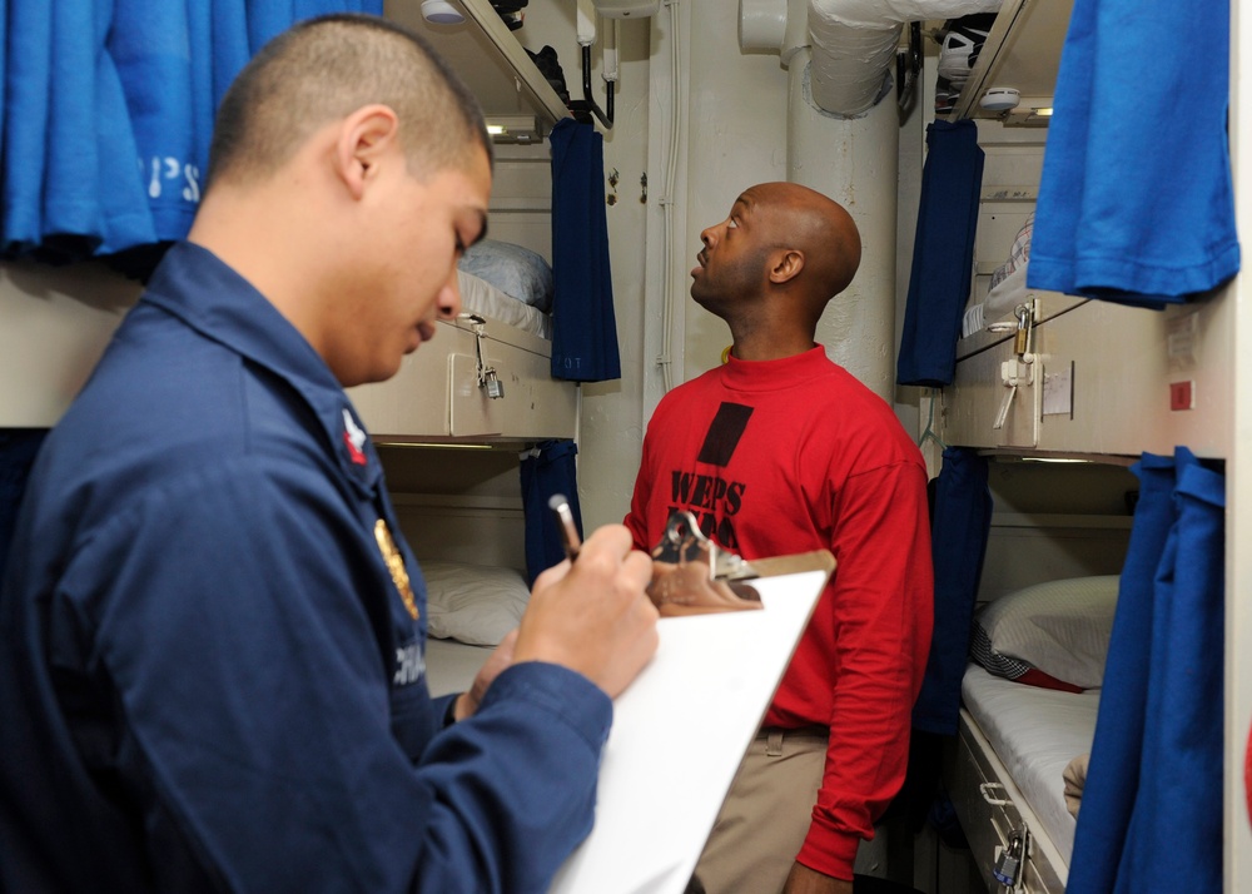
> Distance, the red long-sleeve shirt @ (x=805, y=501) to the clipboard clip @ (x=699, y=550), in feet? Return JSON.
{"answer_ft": 2.1}
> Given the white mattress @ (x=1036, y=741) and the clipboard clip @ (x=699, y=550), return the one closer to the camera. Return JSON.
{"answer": "clipboard clip"}
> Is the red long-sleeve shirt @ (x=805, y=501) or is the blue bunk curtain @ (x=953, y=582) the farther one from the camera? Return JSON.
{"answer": "blue bunk curtain"}
